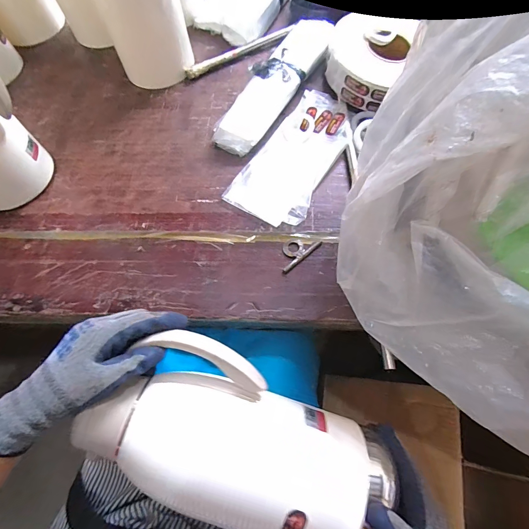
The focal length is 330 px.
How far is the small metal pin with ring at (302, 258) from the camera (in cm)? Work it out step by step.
Edges: (282, 273), (321, 241)
Real span ≈ 7.6 cm
Span in pixels = √((321 - 282)² + (273 - 241)²) = 50 px
Distance from the camera = focal length · real span / span in pixels = 330 · 7.6 / 50 = 50.2 cm
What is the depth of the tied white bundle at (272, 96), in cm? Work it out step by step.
Edges: (321, 19), (222, 149)
Real span ≈ 29.7 cm
Span in pixels = √((321 - 222)² + (149 - 19)²) = 163 px
Distance from the camera = focal length · real span / span in pixels = 330 · 29.7 / 163 = 60.1 cm
